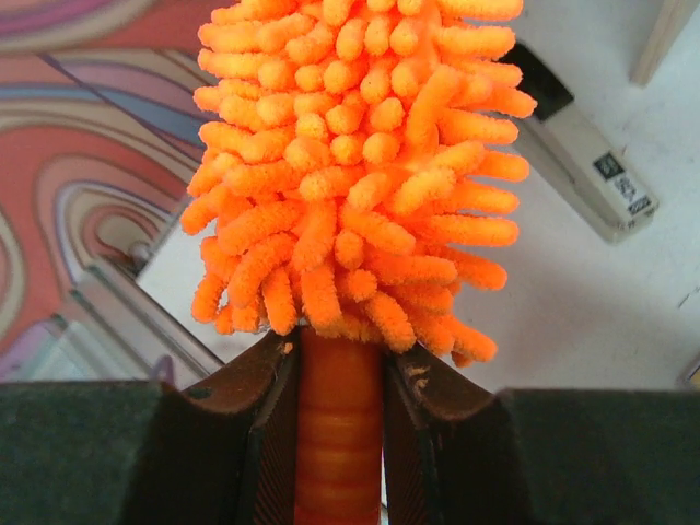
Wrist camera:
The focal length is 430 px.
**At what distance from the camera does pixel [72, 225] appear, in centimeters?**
~40.3 centimeters.

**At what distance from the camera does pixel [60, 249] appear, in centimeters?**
~40.5 centimeters.

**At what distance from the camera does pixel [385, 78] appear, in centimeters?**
~10.4 centimeters.

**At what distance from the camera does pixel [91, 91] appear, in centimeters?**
~35.9 centimeters.

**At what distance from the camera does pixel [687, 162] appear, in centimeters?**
~28.5 centimeters.

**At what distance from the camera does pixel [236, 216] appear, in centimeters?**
~11.1 centimeters.

